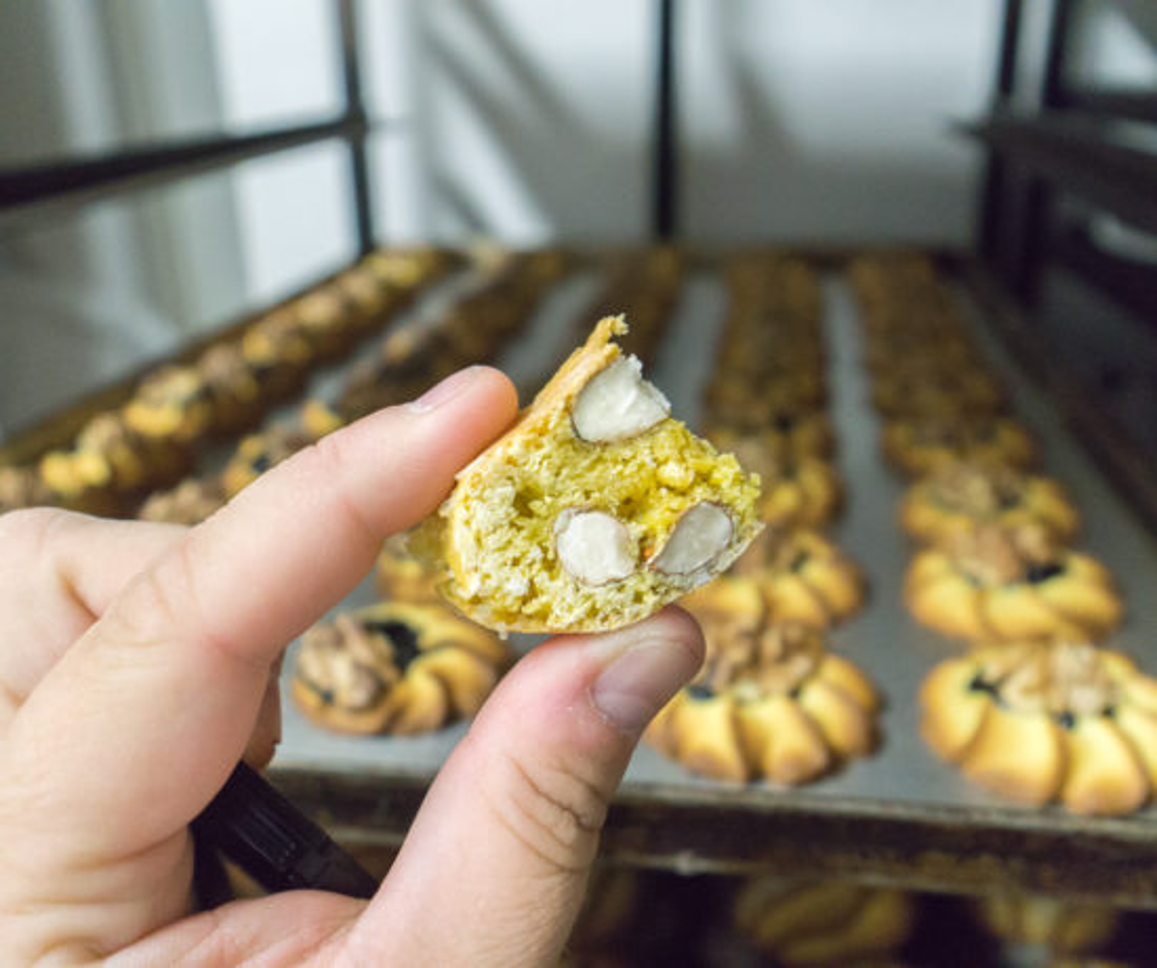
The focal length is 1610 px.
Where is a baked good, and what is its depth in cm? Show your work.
Position in the image: (587, 508)
Endpoints: (444, 583), (714, 449)
Size in pixels = √((714 - 444)² + (583 - 449)²) = 301 px
True size ≈ 4.8 cm
Distance = focal length · true size / size in pixels = 1610 · 4.8 / 301 = 25.7 cm
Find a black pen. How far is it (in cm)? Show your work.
Position in the image: (276, 840)
Endpoints: (211, 802), (371, 895)
Size in pixels = √((371 - 211)² + (895 - 802)²) = 185 px
True size ≈ 3.0 cm
Distance = focal length · true size / size in pixels = 1610 · 3.0 / 185 = 26.1 cm
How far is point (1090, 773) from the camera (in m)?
0.381
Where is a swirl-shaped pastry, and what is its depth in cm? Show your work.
Position in the image: (764, 699)
Endpoints: (682, 689), (874, 722)
Size in pixels = √((874 - 682)² + (722 - 689)²) = 195 px
True size ≈ 5.1 cm
Distance = focal length · true size / size in pixels = 1610 · 5.1 / 195 = 42.1 cm
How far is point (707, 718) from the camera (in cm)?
40.7
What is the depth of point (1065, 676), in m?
0.421
